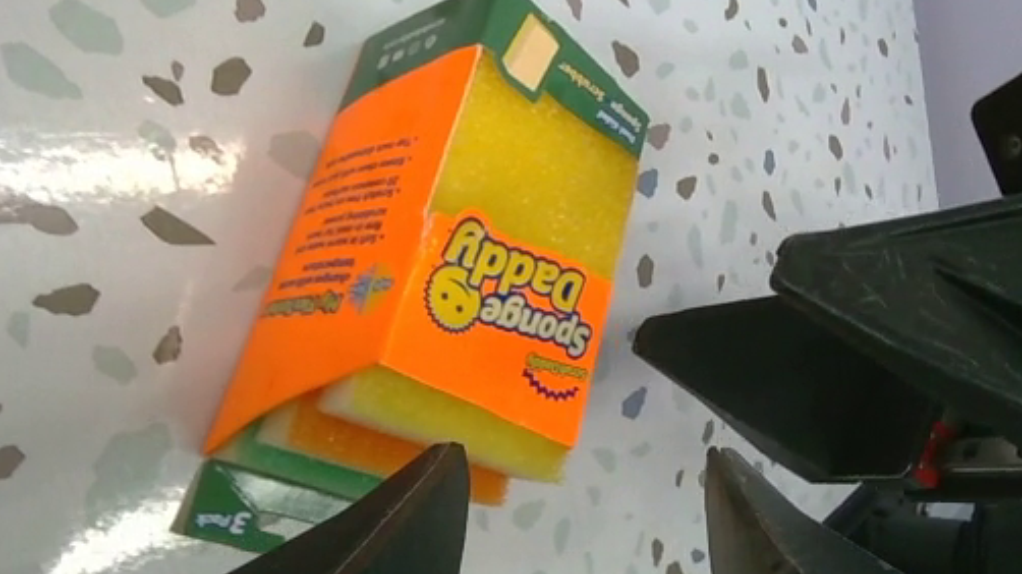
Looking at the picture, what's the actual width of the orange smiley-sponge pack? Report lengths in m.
0.093 m

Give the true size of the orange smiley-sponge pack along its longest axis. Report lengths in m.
0.136 m

